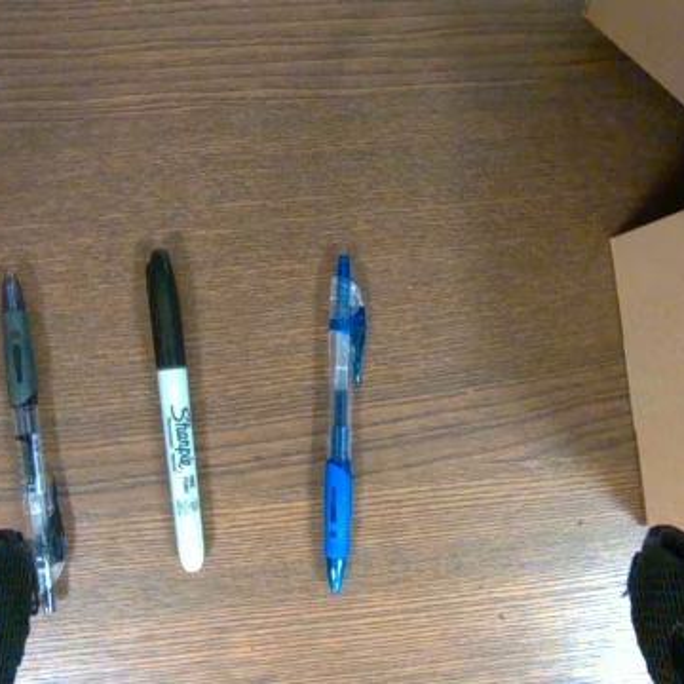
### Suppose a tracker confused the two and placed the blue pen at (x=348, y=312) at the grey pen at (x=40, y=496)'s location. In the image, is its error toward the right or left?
left

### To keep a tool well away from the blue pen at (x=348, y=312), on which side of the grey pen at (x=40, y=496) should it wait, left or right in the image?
left

